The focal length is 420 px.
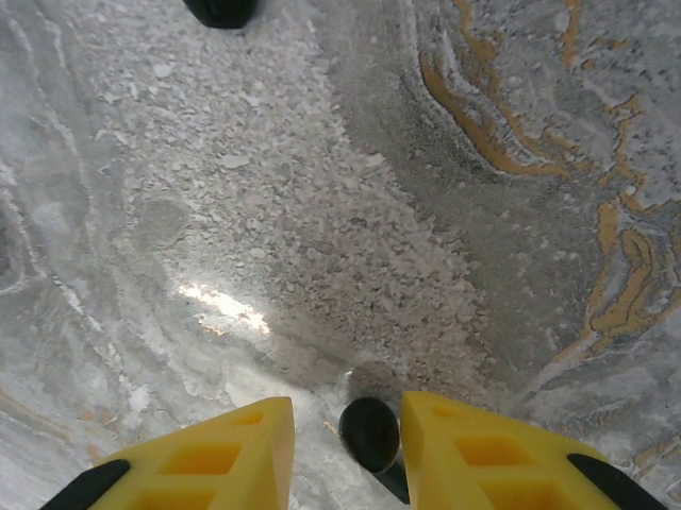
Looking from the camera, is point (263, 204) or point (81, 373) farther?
point (81, 373)

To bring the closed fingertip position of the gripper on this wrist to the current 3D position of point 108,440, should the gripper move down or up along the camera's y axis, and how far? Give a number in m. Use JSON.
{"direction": "down", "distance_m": 0.019}

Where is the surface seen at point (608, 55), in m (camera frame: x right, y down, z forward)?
(0.046, -0.035, 0.071)

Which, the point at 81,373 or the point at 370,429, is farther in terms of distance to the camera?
the point at 81,373

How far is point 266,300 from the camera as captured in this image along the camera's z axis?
3.82 inches

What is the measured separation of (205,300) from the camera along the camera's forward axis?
3.92 inches

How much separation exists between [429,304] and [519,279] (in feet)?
0.063

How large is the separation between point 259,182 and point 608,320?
0.079m

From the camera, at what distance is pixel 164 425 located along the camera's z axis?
4.51 inches

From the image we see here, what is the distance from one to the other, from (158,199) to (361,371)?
62mm

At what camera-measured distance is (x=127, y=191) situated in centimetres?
9.4

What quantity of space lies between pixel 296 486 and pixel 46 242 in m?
0.091

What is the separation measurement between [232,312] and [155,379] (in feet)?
0.105

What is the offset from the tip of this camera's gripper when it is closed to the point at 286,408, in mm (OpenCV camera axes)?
(-12, -4, -7)

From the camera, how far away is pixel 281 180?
88 mm

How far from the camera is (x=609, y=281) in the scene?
0.083 m

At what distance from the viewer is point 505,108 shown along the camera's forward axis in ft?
0.251

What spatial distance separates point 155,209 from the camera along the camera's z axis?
94 mm

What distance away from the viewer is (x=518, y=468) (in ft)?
0.194

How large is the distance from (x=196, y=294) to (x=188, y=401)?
3.2 centimetres

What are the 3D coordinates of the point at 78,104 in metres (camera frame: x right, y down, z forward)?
(-0.057, -0.033, 0.089)

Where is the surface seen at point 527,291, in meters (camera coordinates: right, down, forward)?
(0.039, 0.008, 0.087)

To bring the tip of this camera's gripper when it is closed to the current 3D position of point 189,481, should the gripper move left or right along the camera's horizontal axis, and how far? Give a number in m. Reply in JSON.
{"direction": "left", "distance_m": 0.023}

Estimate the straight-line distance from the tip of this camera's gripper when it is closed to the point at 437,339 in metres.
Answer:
0.026
